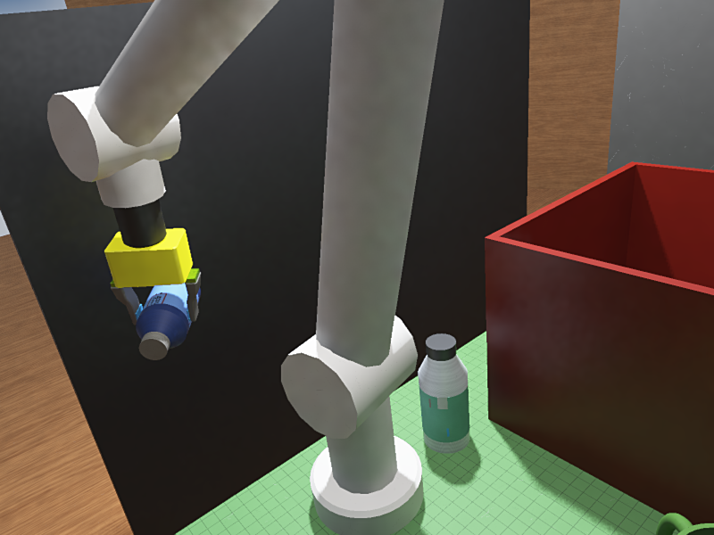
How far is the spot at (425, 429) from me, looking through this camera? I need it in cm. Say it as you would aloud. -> fifty-seven centimetres
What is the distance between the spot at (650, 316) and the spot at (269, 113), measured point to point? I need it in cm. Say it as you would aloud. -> fifty-seven centimetres
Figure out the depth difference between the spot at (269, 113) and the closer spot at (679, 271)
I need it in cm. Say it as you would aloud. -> eleven centimetres
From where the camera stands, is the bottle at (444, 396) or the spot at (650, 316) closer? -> the spot at (650, 316)
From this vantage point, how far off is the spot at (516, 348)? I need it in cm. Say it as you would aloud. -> fifty-three centimetres
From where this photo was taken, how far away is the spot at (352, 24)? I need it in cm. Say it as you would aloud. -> twenty-nine centimetres
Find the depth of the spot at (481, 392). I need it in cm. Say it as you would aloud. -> sixty-five centimetres
